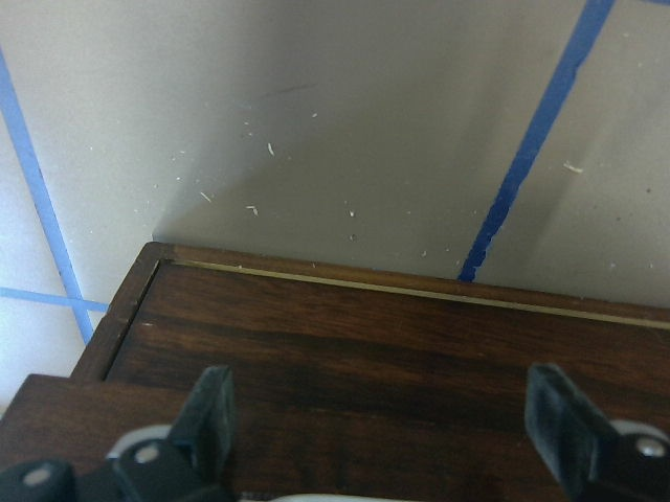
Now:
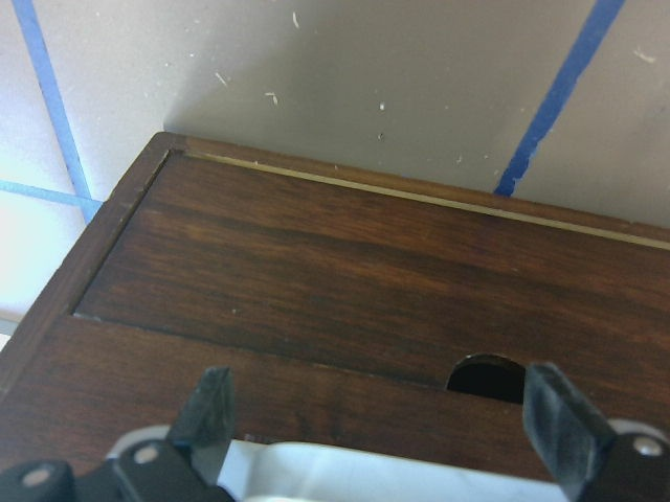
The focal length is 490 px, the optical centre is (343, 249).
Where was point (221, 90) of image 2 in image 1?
[205, 205]
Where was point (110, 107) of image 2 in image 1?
[102, 222]
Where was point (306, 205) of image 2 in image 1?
[288, 306]
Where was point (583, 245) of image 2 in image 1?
[540, 325]
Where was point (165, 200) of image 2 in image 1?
[158, 311]
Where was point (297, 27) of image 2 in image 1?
[273, 155]
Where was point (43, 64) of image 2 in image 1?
[39, 189]
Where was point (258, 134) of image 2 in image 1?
[240, 239]
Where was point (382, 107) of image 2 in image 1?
[352, 214]
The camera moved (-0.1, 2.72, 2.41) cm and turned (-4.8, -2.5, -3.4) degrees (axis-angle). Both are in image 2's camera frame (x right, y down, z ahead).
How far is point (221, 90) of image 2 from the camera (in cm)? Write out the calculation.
Match in image 1: (205, 205)
Lens distortion: small
Corrected for the turn = (205, 205) rotated by (4.8, 2.5, 3.4) degrees = (230, 156)
Disparity in y = 156 - 90 = 66 px
Pixels from centre = 156 - 249 = -93 px
Depth = (focal length × move down - pixels from centre × move ahead) / disparity = (490 × 2.72 - (-93) × 2.41) / 66 = (1332.8 - (-224.13)) / 66 = 1556.93 / 66 = 23.6 cm
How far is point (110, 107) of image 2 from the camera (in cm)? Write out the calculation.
Match in image 1: (102, 222)
Lens distortion: small
Corrected for the turn = (102, 222) rotated by (4.8, 2.5, 3.4) degrees = (129, 168)
Disparity in y = 168 - 107 = 61 px
Pixels from centre = 168 - 249 = -81 px
Depth = (focal length × move down - pixels from centre × move ahead) / disparity = (490 × 2.72 - (-81) × 2.41) / 61 = (1332.8 - (-195.21)) / 61 = 1528.01 / 61 = 25.0 cm
